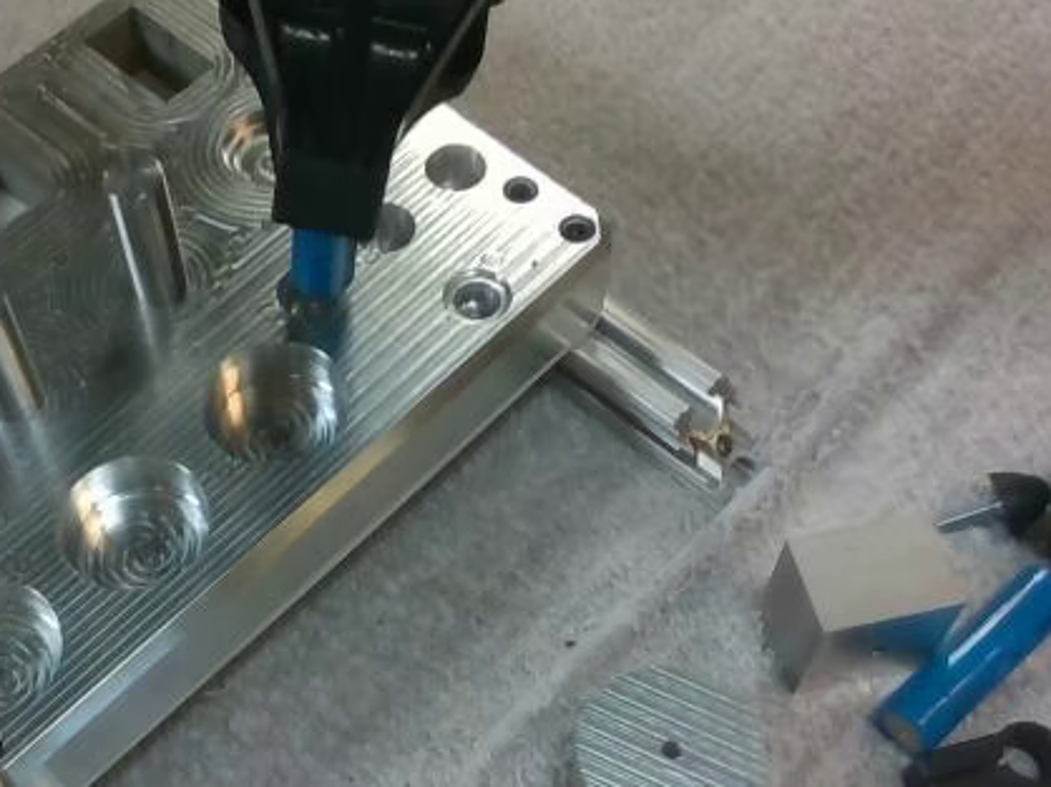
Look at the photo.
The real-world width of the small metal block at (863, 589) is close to 3.3 centimetres.
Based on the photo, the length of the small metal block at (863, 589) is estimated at 5.3 centimetres.
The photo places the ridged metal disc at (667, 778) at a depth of 39.8 centimetres.
